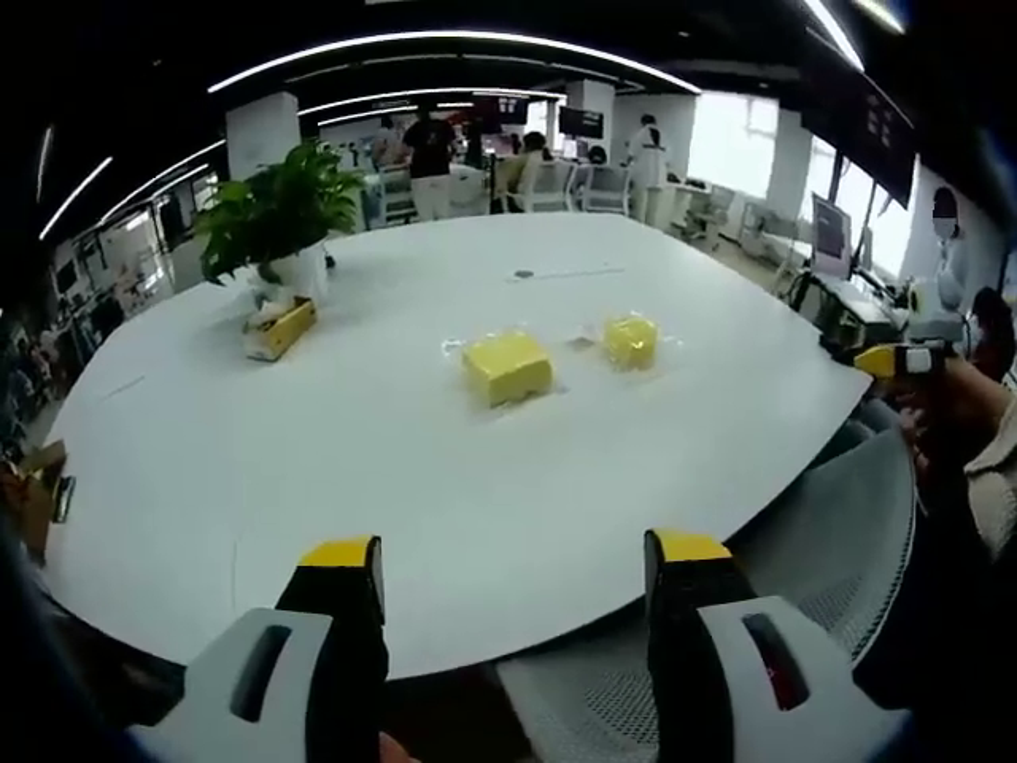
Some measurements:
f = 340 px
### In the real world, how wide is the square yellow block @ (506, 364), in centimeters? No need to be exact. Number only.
9

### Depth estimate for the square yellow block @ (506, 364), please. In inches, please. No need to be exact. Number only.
15

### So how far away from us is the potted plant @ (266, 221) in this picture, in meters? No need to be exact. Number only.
0.40

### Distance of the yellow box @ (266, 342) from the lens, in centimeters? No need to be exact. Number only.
43

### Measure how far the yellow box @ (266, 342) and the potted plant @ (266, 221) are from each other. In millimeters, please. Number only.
211

